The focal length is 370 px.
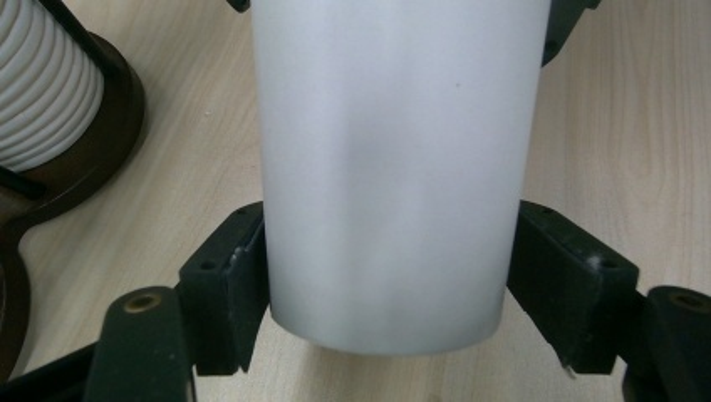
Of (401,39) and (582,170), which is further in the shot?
(582,170)

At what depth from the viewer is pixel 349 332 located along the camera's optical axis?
66 mm

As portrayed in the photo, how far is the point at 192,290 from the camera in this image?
0.065 m

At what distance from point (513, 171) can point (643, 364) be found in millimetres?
39

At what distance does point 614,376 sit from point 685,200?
9.0cm

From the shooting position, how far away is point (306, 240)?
6.4cm

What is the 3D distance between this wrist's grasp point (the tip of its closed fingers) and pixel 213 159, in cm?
9.7

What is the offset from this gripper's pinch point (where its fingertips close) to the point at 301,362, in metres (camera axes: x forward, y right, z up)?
(0.024, -0.030, -0.054)

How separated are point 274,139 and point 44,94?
13.5cm

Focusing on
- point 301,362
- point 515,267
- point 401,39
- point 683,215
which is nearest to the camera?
point 401,39

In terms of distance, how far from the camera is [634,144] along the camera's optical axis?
17.1 cm

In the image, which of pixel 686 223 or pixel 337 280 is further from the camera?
pixel 686 223

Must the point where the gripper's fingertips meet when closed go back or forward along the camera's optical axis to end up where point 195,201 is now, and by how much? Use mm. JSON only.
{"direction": "forward", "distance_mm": 48}

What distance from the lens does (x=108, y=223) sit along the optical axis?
0.518ft

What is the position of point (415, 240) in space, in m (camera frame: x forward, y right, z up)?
(0.060, 0.010, -0.006)

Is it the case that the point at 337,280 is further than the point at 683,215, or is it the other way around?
the point at 683,215

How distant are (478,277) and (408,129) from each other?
0.030 m

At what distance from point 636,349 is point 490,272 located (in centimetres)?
2.7

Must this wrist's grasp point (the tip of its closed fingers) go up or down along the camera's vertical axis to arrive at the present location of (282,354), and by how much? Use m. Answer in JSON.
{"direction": "down", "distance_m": 0.051}

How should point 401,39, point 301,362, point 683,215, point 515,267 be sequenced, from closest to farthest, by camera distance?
point 401,39
point 515,267
point 301,362
point 683,215

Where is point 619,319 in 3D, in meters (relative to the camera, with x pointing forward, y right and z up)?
(0.064, 0.047, -0.021)

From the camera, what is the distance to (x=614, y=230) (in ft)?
0.510

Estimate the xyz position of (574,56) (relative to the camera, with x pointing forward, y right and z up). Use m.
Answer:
(0.192, 0.116, 0.077)

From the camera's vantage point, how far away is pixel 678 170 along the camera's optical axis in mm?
166

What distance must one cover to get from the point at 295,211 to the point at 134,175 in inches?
5.43

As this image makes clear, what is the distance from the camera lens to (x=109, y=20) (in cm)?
20.0

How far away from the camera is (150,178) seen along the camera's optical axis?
16.6 cm
